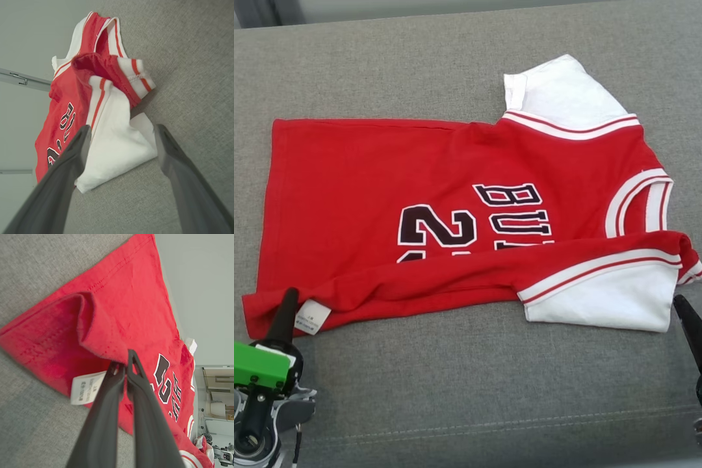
distance from camera to the spot at pixel (15, 346)?

About 8.6 centimetres

Along the viewing direction, how far away is the spot at pixel (133, 308)?

About 18.0 centimetres

Is the spot at pixel (158, 283) in front of the spot at pixel (32, 293), as seen from the camera?

No

Which is further off, the spot at pixel (14, 343) or the spot at pixel (105, 254)?

The spot at pixel (105, 254)

What depth would a depth sensor at the camera report for the spot at pixel (147, 294)?

About 20.7 centimetres

